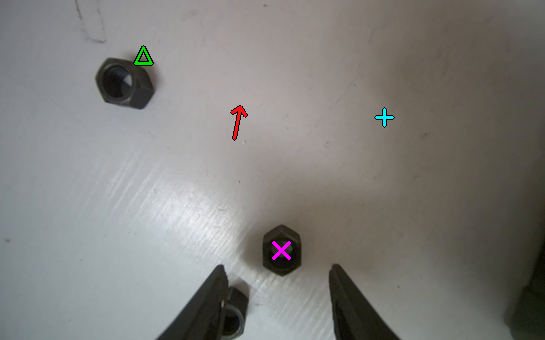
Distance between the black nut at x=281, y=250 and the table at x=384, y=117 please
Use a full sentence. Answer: The distance from the black nut at x=281, y=250 to the table at x=384, y=117 is 8.9 centimeters.
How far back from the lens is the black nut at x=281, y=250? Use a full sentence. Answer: The camera's distance to the black nut at x=281, y=250 comes out to 11.1 centimeters.
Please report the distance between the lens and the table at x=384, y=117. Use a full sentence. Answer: In camera coordinates, the table at x=384, y=117 has a depth of 10.3 centimeters.
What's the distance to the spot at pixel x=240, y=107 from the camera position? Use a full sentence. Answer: The photo places the spot at pixel x=240, y=107 at a depth of 10.4 centimeters.
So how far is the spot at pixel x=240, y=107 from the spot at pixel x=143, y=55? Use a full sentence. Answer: The distance from the spot at pixel x=240, y=107 to the spot at pixel x=143, y=55 is 5.7 centimeters.
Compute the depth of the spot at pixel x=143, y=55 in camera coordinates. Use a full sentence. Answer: The camera's distance to the spot at pixel x=143, y=55 comes out to 10.3 centimeters.
